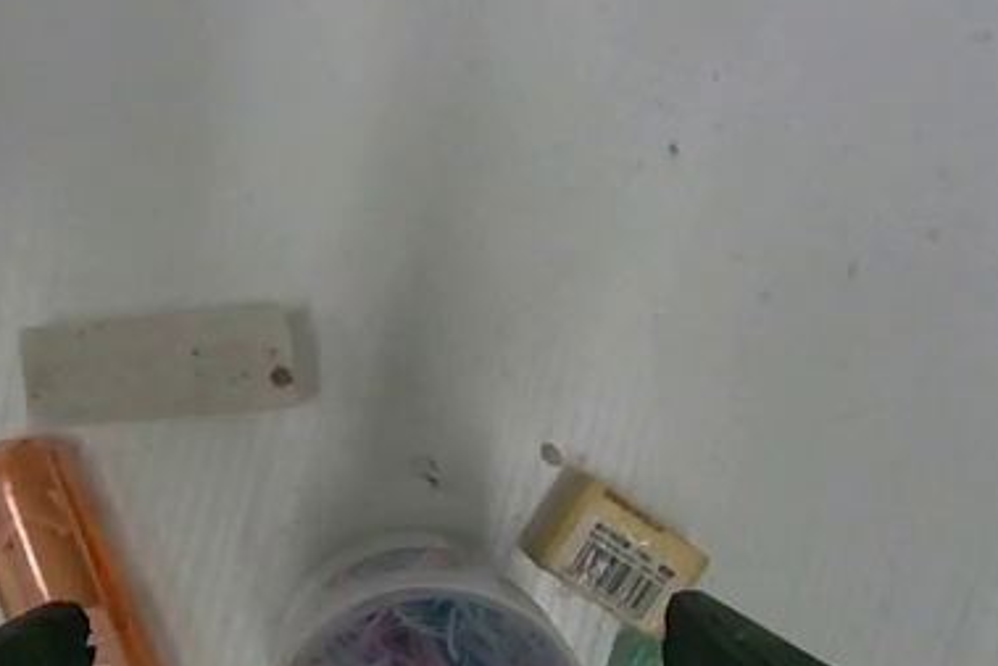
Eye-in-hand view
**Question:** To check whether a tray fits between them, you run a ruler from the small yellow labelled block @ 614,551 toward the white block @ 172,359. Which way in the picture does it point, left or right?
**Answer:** Left.

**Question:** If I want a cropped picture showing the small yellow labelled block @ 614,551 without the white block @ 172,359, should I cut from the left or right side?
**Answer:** Left.

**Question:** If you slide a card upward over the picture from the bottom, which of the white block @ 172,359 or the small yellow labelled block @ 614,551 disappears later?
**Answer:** The white block.

